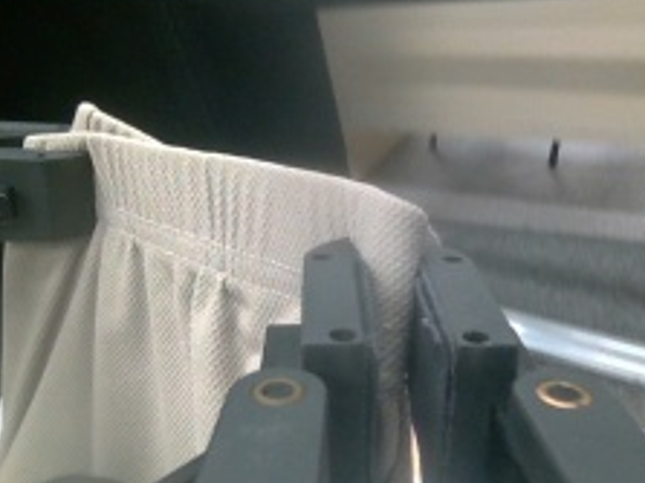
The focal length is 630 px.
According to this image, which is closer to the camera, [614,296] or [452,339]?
[452,339]

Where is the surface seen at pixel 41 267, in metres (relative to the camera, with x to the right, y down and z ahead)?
(-0.074, 0.007, 0.167)

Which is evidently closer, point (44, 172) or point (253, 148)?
point (44, 172)

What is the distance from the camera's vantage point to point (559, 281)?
141.7cm

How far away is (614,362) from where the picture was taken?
1207 millimetres

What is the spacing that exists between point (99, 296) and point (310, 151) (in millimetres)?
1117

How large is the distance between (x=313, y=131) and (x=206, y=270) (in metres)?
1.126

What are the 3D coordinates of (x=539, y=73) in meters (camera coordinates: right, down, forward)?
(0.468, -0.361, 1.359)

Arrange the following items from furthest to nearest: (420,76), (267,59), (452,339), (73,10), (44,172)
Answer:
(420,76), (267,59), (73,10), (44,172), (452,339)

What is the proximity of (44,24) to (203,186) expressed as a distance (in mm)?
876

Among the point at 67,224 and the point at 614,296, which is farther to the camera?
the point at 614,296

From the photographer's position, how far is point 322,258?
0.104m

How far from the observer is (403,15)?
1.467 metres

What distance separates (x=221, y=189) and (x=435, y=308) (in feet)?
0.226

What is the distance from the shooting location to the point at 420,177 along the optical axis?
6.356 ft

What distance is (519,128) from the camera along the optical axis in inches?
58.07

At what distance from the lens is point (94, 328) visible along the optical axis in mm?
169

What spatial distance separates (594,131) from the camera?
137.1 cm

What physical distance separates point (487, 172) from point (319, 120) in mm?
786

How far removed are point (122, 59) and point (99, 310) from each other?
0.916 meters

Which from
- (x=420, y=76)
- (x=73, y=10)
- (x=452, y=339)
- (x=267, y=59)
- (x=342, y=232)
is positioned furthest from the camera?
(x=420, y=76)

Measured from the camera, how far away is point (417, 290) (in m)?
0.096

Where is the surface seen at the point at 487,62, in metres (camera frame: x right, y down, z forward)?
(0.370, -0.401, 1.415)
